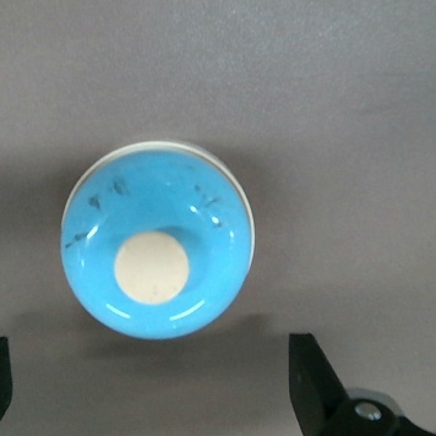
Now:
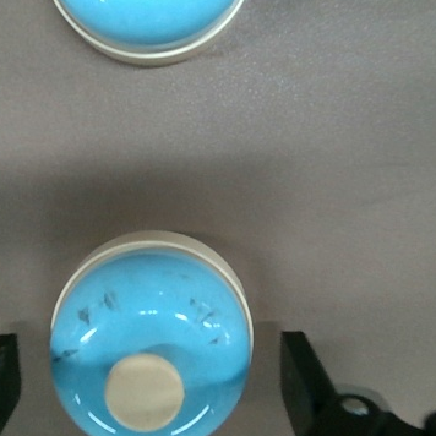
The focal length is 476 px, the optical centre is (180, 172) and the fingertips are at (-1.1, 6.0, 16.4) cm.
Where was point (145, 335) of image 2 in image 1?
[153, 217]
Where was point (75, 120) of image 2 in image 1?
[84, 31]
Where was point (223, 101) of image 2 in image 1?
[228, 13]
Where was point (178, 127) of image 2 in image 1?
[184, 39]
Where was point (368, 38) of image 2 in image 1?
out of view
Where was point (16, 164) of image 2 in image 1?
[27, 75]
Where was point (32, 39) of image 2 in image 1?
out of view
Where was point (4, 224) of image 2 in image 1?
[15, 134]
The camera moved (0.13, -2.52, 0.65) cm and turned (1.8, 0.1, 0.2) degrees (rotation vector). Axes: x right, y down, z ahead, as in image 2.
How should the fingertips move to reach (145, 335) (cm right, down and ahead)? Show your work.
Match in image 1: (153, 217)
Lens distortion: small
With the camera's turn undone = (153, 217) rotated by (-1.8, -0.1, -0.2) degrees = (152, 232)
Disparity in y = 232 − 335 = -103 px
Pixels from centre = 232 − 172 = 60 px
Depth = (focal length × move down − pixels from centre × move ahead) / disparity = (476 × (-2.52) − 60 × 0.65) / (-103) = (-1199.52 − 39) / (-103) = -1238.52 / (-103) = 12.0 cm
Right of the camera = (x − centre x) × depth / focal length = (145 − 180) × 12.0 / 476 = -0.9 cm
Down from the camera = (y − centre y) × depth / focal length = (335 − 172) × 12.0 / 476 = 4.1 cm
Offset = (right, down, depth) − fingertips = (-0.9, 4.1, 12.0) − (-1.1, 6.0, 16.4) = (0.2, -1.9, -4.4) cm
Between the fingers? no
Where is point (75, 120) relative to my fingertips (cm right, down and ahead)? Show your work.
Match in image 1: (84, 31)
Lens distortion: small
With the camera's turn undone = (84, 31) rotated by (-1.8, -0.1, -0.2) degrees = (84, 47)
Disparity in y = 47 − 120 = -73 px
Pixels from centre = 47 − 172 = -125 px
Depth = (focal length × move down − pixels from centre × move ahead) / disparity = (476 × (-2.52) − (-125) × 0.65) / (-73) = (-1199.52 − (-81.25)) / (-73) = -1118.27 / (-73) = 15.3 cm
Right of the camera = (x − centre x) × depth / focal length = (75 − 180) × 15.3 / 476 = -3.4 cm
Down from the camera = (y − centre y) × depth / focal length = (120 − 172) × 15.3 / 476 = -1.7 cm
Offset = (right, down, depth) − fingertips = (-3.4, -1.7, 15.3) − (-1.1, 6.0, 16.4) = (-2.3, -7.7, -1.1) cm
Between the fingers? no
